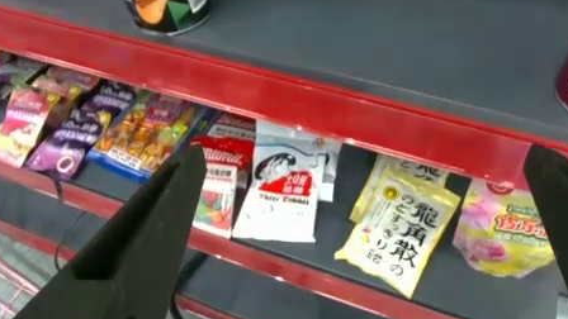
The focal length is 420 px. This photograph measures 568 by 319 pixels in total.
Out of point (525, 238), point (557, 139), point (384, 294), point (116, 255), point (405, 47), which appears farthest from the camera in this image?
point (384, 294)

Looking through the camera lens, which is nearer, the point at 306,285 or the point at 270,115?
the point at 270,115

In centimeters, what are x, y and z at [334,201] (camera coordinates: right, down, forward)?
(8.9, 7.5, 71.4)

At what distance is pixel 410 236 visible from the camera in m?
0.640

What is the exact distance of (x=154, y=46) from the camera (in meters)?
0.349

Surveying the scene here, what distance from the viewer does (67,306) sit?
75 mm

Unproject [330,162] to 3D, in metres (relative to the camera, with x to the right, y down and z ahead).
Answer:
(0.084, 0.007, 0.725)

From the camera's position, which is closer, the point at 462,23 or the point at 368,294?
the point at 462,23

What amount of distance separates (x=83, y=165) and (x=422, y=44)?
726mm

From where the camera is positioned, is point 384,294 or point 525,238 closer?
point 525,238

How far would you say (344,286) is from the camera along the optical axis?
646 millimetres

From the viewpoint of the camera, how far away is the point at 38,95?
0.925 meters

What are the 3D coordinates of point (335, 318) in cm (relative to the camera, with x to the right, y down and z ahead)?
(12.8, 38.7, 99.0)

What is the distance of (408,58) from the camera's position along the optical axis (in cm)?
29.9

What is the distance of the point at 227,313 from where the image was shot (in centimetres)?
103.6

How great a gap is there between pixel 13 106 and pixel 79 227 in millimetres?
440

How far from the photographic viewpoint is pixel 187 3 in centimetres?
33.7

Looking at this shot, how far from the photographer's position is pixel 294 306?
1.018m

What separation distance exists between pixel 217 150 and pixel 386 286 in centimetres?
37.4

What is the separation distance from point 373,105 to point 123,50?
213 millimetres

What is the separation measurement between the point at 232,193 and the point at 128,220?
2.085 feet

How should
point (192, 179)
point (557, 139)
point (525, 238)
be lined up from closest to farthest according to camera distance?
point (192, 179)
point (557, 139)
point (525, 238)

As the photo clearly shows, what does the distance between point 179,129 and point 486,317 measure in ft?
2.037
